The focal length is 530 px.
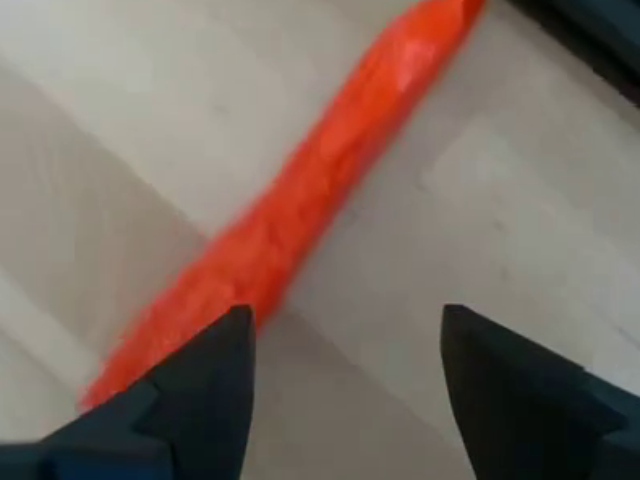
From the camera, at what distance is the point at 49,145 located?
0.145 m

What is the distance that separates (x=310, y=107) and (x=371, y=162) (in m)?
0.022

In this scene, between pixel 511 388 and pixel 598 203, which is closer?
pixel 511 388

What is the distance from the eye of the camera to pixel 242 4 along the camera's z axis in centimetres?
14.0

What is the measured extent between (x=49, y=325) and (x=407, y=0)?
13.3 centimetres

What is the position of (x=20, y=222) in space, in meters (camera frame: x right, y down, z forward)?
(-0.085, -0.005, 0.146)

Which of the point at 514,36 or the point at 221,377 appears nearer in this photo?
the point at 221,377

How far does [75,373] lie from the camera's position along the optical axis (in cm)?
14.8

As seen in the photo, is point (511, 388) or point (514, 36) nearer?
point (511, 388)

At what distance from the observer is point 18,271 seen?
0.147 m

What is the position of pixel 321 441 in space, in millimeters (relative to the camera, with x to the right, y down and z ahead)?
(0, 56, 145)

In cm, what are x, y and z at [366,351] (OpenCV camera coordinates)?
(1.3, 3.0, 14.3)

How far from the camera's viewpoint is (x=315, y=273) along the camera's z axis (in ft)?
0.469

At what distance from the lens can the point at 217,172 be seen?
0.143m

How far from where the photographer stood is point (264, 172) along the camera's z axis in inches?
5.59

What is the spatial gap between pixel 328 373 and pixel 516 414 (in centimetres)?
7.3

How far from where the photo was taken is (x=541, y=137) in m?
0.138

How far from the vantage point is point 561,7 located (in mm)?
133

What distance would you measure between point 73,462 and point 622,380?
145mm

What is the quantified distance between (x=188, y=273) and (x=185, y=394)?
69 millimetres

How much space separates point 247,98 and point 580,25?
8.8 centimetres
